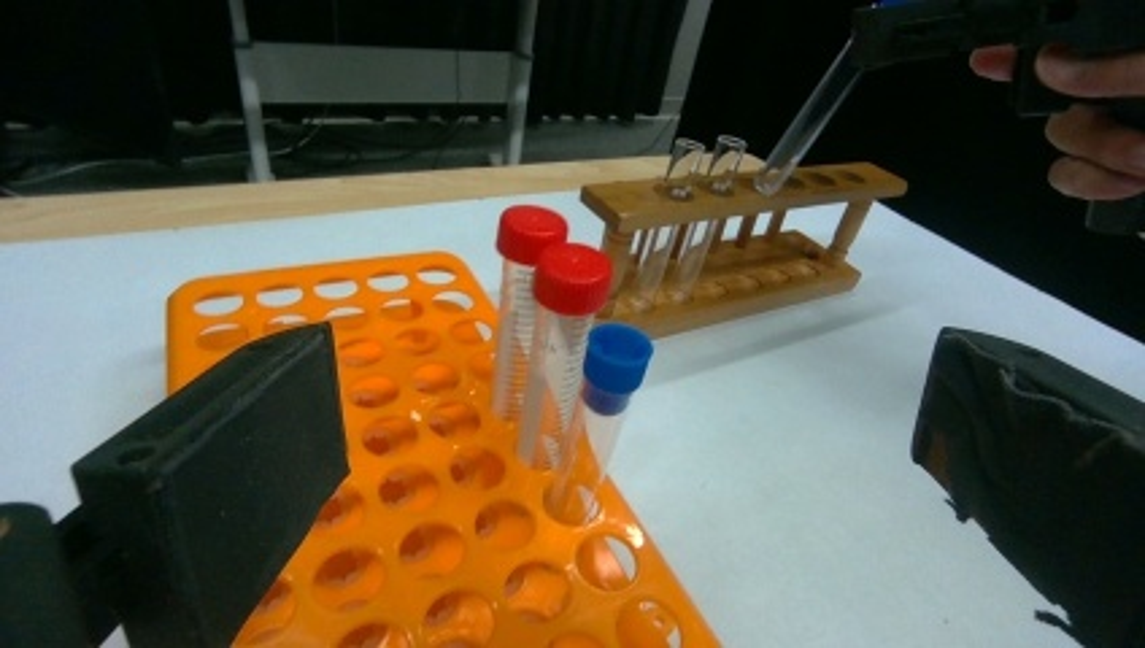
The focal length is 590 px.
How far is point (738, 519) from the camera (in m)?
0.252
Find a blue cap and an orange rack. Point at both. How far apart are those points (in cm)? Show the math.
Blue cap: at (617, 355), depth ≈ 14.1 cm
Orange rack: at (436, 562), depth ≈ 16.7 cm
Difference in the image plane ≈ 7.9 cm
Depth difference = 16.7 - 14.1 = 2.6 cm
Straight-line distance = √(difference in the image plane² + depth difference²) = √(7.9² + 2.6²) = 8.3 cm
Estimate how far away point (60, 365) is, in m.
0.255
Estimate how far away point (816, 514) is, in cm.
26.1
